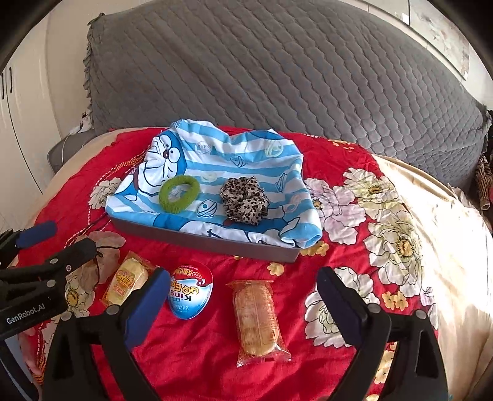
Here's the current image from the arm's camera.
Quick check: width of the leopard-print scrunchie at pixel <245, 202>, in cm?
6.3 centimeters

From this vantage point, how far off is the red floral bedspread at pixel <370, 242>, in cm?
24.9 centimeters

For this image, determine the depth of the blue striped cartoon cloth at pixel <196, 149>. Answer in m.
0.373 meters

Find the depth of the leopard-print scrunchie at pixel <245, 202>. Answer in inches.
10.5 inches

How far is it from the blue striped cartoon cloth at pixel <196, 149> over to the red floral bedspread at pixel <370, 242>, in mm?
373 millimeters

